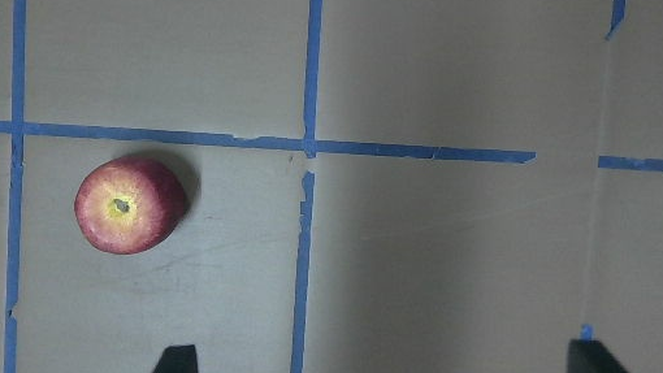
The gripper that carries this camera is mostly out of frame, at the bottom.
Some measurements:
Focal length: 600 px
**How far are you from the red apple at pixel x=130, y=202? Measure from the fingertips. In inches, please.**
12.7

